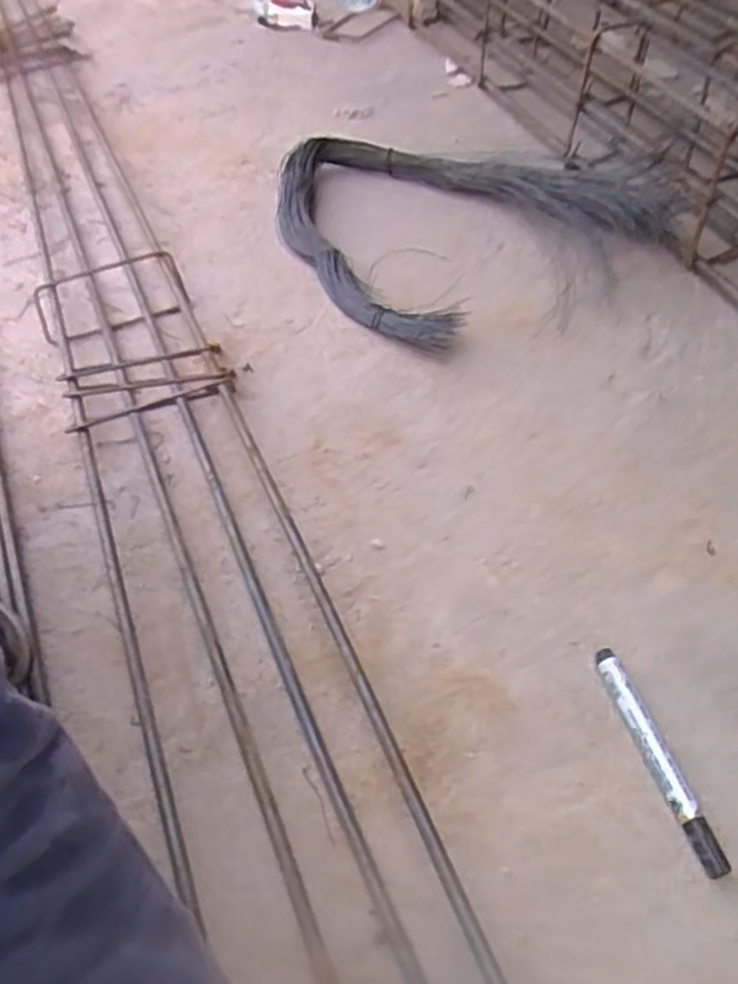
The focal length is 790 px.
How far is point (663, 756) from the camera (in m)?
0.477
